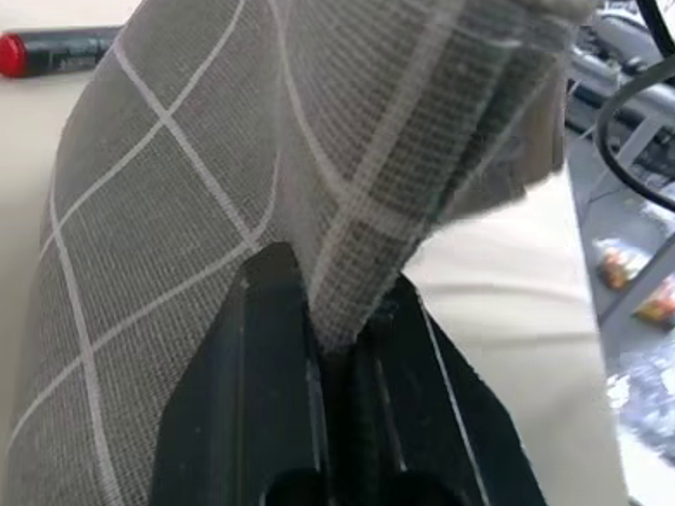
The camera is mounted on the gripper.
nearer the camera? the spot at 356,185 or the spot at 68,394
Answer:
The spot at 356,185 is nearer the lens.
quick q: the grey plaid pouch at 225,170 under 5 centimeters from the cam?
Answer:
No
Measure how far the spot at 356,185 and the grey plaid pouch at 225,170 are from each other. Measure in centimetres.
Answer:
I'd say 5.3 centimeters.
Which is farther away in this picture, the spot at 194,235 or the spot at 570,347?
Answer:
I'd go with the spot at 570,347.
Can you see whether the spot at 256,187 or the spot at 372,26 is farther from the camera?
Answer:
the spot at 256,187
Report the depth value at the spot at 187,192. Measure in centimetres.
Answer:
11.9 centimeters.
